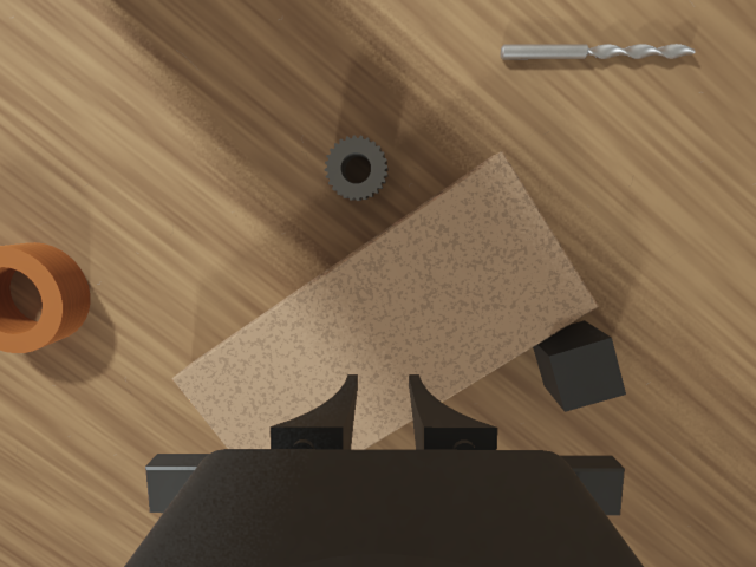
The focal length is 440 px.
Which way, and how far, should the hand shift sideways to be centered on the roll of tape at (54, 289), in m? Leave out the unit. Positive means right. -0.151
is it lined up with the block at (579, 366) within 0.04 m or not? No.
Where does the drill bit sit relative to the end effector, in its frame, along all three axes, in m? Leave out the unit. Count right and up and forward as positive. [0.091, 0.127, 0.054]
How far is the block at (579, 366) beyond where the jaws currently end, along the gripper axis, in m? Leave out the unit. 0.035
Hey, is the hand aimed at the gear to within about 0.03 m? No.
